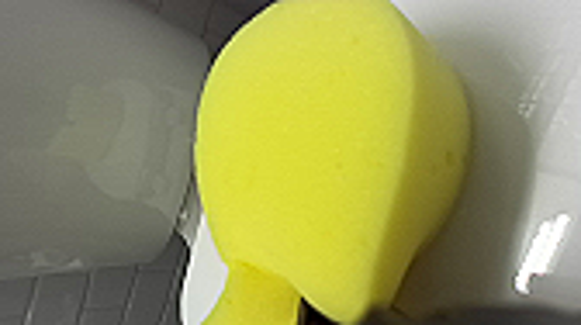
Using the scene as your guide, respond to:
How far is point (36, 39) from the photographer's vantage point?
0.28 m

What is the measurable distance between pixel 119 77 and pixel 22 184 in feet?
0.47

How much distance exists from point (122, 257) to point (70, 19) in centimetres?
29.1

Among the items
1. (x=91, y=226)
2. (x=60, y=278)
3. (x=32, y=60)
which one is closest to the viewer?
(x=32, y=60)

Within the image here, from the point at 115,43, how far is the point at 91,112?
8.0cm

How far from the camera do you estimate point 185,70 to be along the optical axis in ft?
1.24

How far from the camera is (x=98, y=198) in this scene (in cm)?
34.3

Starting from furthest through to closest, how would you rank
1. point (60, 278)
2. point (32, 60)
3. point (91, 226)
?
point (60, 278), point (91, 226), point (32, 60)

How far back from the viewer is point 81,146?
0.32 meters

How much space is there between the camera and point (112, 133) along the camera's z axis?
33.0cm

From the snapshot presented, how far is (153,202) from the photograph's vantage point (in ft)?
1.25

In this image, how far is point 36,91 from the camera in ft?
0.93

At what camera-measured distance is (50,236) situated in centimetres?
33.6

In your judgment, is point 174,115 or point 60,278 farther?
point 60,278

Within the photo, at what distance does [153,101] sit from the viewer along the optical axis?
352 millimetres

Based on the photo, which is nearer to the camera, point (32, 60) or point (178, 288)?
point (32, 60)

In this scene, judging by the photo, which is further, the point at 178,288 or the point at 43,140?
the point at 178,288

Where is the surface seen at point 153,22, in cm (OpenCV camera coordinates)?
(-15.7, -17.5, 36.9)

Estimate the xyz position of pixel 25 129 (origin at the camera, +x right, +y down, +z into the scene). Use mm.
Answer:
(-243, -34, 285)

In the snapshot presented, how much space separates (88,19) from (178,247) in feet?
1.50

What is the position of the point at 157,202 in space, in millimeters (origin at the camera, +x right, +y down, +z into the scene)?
(-159, 47, 385)

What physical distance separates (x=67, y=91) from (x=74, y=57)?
0.04 m

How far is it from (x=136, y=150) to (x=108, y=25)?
0.448 feet
